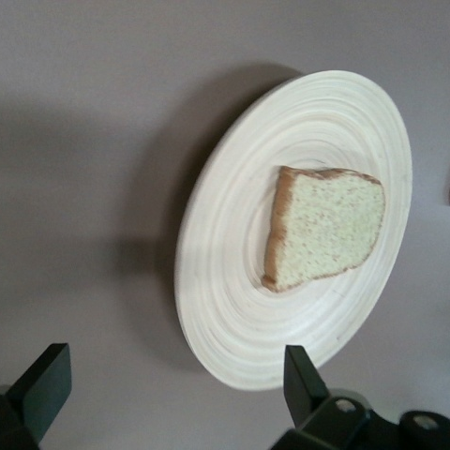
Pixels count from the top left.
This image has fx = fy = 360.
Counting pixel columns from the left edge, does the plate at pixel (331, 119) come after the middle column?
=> yes
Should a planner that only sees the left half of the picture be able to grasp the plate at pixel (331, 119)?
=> no
